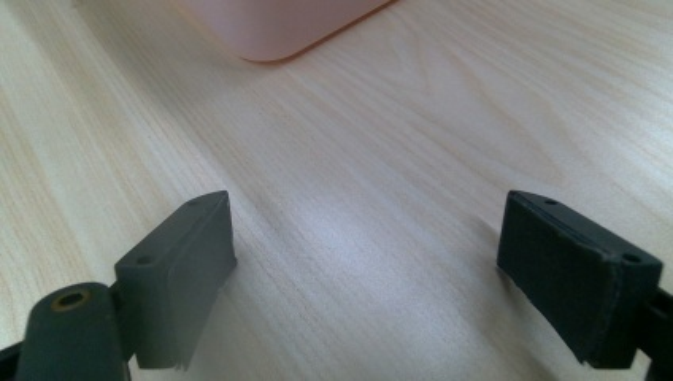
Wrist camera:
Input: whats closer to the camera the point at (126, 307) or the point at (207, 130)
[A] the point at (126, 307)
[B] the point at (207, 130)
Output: [A]
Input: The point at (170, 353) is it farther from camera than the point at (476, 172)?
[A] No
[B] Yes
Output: [A]
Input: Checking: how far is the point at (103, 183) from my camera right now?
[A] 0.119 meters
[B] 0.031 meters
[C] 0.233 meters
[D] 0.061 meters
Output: [A]
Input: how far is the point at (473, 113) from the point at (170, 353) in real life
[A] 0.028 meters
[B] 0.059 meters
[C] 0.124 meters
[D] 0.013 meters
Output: [C]
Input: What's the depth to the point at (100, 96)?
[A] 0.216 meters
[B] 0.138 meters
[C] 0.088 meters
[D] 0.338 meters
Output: [B]
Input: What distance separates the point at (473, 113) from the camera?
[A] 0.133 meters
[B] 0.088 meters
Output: [A]
